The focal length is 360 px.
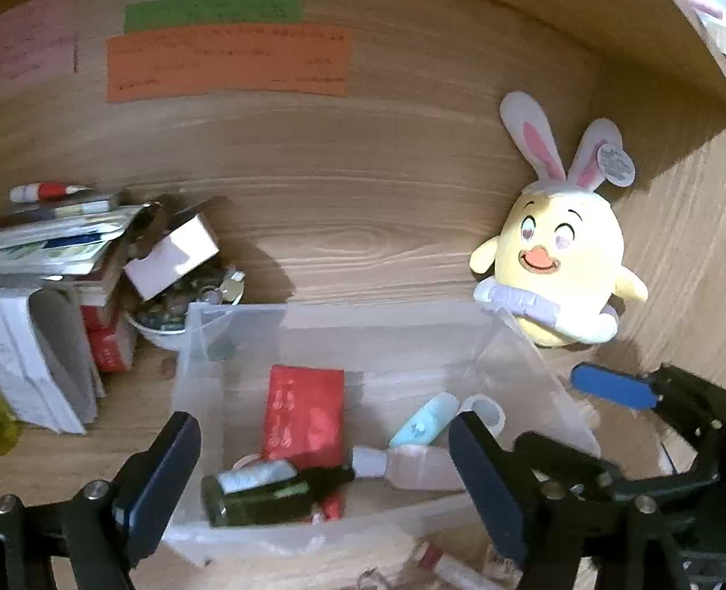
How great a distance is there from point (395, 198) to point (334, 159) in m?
0.080

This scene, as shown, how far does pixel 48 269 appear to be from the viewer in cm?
15.4

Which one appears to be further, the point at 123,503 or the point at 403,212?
the point at 403,212

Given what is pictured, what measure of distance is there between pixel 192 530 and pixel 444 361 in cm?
26.4

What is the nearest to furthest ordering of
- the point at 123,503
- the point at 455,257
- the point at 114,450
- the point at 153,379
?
the point at 123,503
the point at 114,450
the point at 153,379
the point at 455,257

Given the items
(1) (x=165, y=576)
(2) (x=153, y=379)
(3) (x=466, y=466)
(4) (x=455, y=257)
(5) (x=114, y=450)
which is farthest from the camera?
(4) (x=455, y=257)

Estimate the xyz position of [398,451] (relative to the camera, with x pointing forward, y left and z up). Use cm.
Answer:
(22.8, -2.6, -10.6)

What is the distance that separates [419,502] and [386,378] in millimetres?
118

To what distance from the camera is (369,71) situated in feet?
0.913

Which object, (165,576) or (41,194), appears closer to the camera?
(165,576)

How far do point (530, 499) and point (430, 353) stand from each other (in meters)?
0.252

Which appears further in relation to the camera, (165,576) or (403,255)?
(403,255)

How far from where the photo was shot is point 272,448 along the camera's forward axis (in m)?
0.216

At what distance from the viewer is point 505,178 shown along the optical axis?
1.285ft

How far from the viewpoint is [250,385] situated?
275mm

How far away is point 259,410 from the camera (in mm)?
260

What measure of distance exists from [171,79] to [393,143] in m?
0.212

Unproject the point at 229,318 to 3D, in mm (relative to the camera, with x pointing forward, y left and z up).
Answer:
(241, 94, -16)

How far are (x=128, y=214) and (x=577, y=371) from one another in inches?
12.56

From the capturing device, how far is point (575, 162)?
0.344m

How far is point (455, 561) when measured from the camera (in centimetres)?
17.3

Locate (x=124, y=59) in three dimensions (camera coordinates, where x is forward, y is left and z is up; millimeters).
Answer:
(196, 184, 199)

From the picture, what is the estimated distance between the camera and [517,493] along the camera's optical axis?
0.069 m
